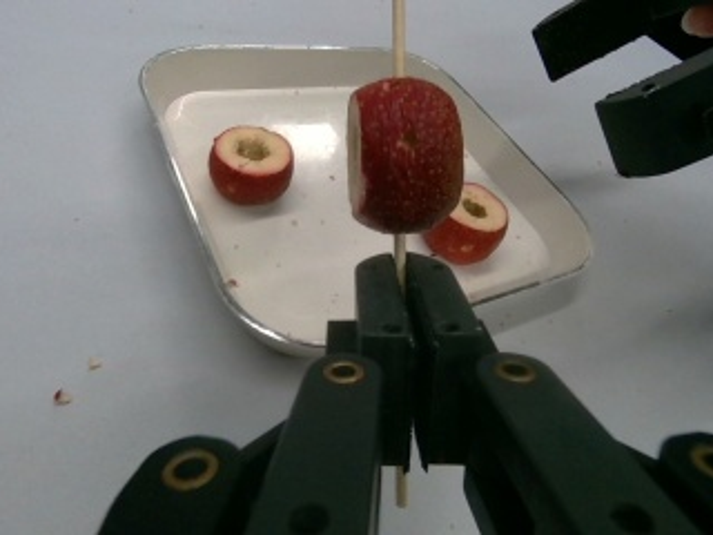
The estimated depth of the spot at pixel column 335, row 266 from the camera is 6.6 in.
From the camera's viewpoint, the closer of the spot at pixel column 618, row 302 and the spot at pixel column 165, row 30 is the spot at pixel column 618, row 302.
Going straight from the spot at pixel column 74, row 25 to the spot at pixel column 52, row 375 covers 7.1 in.
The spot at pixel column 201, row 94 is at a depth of 8.2 in.
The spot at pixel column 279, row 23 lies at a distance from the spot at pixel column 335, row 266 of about 7.1 in.
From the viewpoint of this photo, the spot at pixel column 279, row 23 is 10.8 in away.
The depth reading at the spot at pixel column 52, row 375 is 4.8 in.
